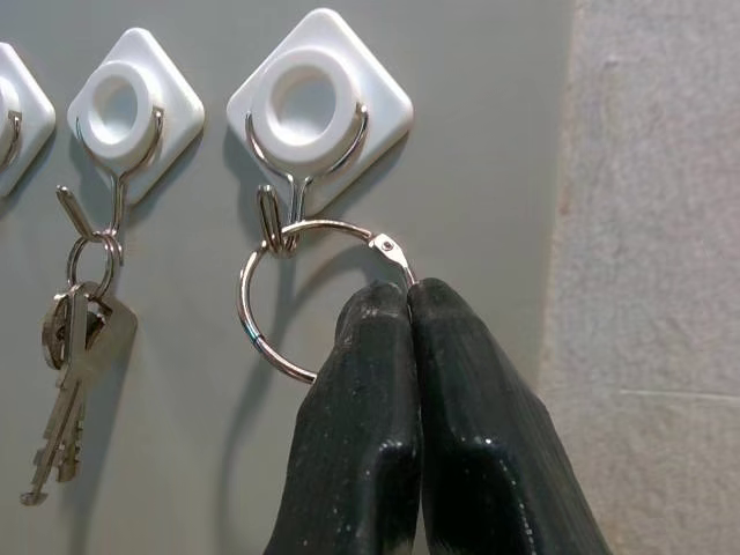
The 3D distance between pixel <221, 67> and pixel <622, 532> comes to 148 mm.
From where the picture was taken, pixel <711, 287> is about 95 mm away.
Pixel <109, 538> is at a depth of 140 mm.
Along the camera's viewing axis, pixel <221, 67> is 127 mm out.
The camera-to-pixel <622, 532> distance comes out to 99 mm.
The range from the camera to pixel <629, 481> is 99 mm.
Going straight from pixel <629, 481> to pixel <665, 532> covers 11 mm.
